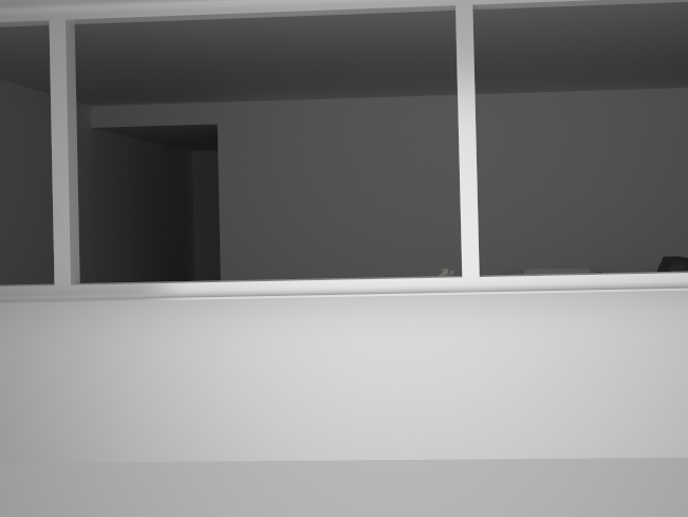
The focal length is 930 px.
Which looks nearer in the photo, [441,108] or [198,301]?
[198,301]

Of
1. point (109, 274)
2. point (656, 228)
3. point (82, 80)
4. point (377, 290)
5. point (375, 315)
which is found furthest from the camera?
point (109, 274)

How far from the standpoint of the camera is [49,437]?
4924 millimetres

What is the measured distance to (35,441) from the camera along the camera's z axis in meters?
4.94

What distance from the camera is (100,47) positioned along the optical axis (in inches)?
268

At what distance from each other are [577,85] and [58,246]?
627cm

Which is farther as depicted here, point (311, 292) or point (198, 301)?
point (198, 301)

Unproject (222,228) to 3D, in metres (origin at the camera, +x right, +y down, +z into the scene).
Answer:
(-1.32, -0.33, 10.25)

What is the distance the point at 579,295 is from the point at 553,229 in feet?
17.7

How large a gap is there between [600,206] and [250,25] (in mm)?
5053

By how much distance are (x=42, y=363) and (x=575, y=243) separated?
638cm

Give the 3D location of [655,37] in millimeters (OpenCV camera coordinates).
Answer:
(2318, -1640, 6731)

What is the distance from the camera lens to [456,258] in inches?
393

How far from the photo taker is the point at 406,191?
10.0 meters

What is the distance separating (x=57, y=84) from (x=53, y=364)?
1437mm

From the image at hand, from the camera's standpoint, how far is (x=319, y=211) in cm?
1012

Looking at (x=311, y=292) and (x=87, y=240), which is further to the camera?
(x=87, y=240)

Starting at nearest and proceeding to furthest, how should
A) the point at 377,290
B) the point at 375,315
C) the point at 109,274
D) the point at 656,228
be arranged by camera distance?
the point at 377,290, the point at 375,315, the point at 656,228, the point at 109,274

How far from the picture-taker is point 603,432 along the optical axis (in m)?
4.60

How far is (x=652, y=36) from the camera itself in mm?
6685

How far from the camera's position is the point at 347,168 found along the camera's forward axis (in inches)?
396

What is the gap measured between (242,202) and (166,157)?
3.24 meters

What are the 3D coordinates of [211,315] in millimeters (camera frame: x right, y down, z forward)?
(-669, 288, 4797)
